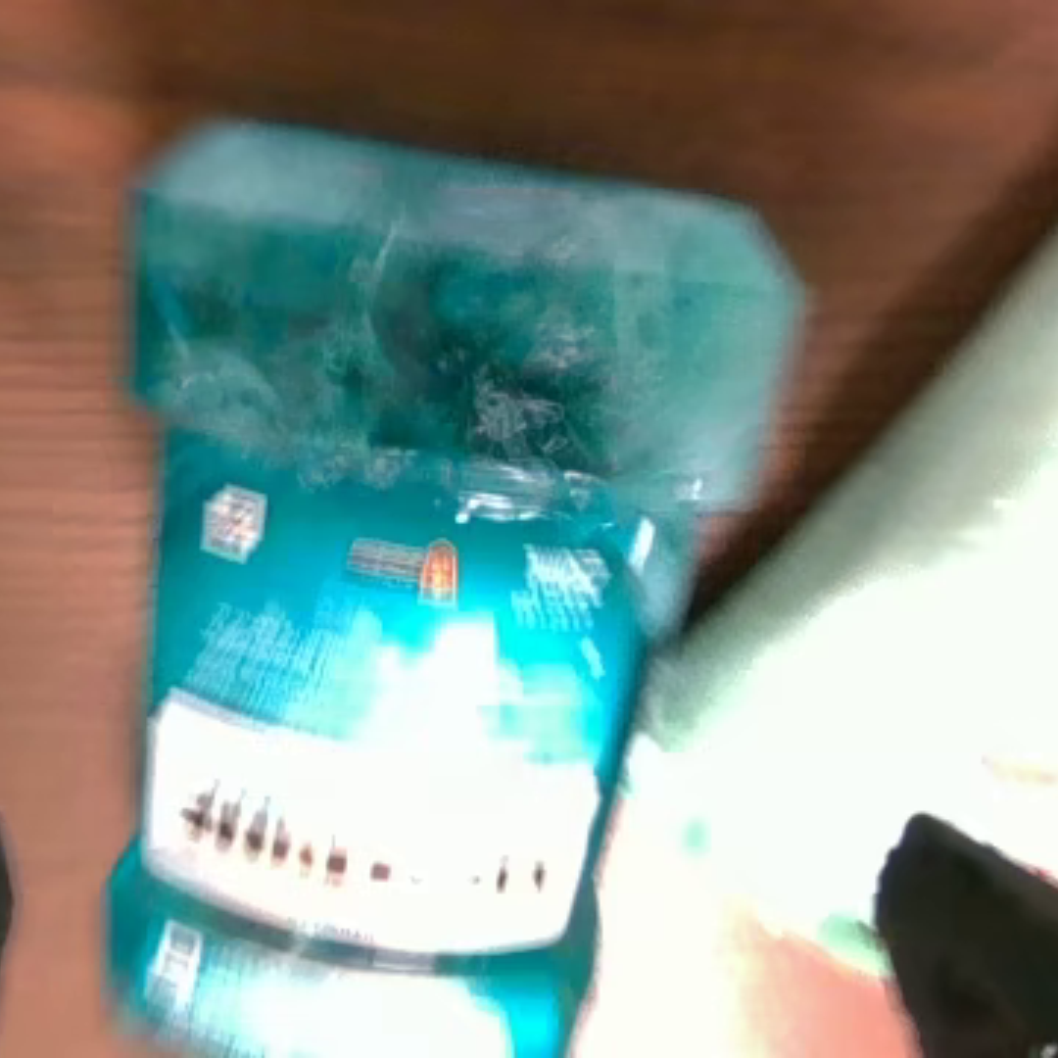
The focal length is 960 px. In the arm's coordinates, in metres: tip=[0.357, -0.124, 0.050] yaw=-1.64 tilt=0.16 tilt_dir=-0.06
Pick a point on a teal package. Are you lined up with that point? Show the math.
Teal package: pixel (401, 615)
Going straight down, the gripper lands at: (429, 749)
Offset right in the image ≈ -0.004 m
Offset up in the image ≈ 0.018 m
Image right, in the arm's axes = (cos(yaw), sin(yaw)) = (cos(-1.64), sin(-1.64)) = (-0.069, -0.998)
Image up, in the arm's axes = (-sin(yaw), cos(yaw)) = (0.998, -0.069)
Move = offset right × image right + offset up × image up = -0.004 × (-0.069, -0.998) + 0.018 × (0.998, -0.069) = (0.018, 0.003) m
New position = tip + move = (0.357, -0.124) + (0.018, 0.003) = (0.375, -0.121) m
Distance to move = √(0.018² + 0.003²) = 0.018 m
Lined up (within 0.02 m)? 0.018 < 0.02, so yes
